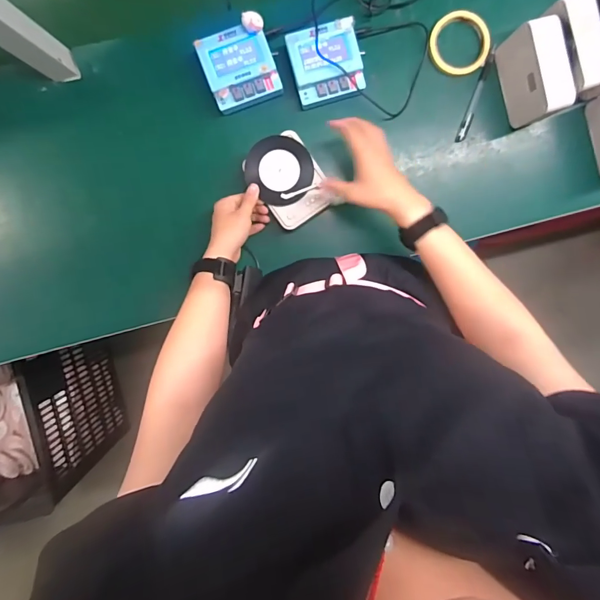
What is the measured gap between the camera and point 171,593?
0.665 ft

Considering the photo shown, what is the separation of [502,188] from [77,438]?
129.7 cm

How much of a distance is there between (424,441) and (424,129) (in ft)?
1.684

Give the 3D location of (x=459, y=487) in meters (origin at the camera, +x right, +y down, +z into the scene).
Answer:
(0.085, 0.098, 0.204)

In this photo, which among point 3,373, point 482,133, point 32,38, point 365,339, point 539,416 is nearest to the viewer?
point 539,416

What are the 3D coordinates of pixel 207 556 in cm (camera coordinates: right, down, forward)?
(-4.5, 12.8, 20.8)

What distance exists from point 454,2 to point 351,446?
0.664m

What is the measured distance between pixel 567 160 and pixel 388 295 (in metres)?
0.492

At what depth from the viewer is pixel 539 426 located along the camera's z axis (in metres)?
0.240

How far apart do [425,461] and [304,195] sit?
42.1cm

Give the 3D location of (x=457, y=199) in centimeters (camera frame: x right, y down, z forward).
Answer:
(27.2, -17.4, 61.0)

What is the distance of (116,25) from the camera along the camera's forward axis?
777 mm

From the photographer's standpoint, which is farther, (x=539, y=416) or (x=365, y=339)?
(x=365, y=339)

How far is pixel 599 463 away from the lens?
0.228 m

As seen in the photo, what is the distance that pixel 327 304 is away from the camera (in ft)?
1.257

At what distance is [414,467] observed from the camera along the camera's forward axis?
0.685 ft

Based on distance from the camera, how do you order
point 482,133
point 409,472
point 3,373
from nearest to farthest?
1. point 409,472
2. point 482,133
3. point 3,373

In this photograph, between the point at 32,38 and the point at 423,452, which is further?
the point at 32,38

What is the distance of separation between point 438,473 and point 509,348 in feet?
0.768

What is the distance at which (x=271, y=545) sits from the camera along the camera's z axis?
0.203m

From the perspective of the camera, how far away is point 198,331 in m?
0.453

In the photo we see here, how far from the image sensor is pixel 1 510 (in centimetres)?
113.8

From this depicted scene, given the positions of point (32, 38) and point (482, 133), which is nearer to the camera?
point (32, 38)
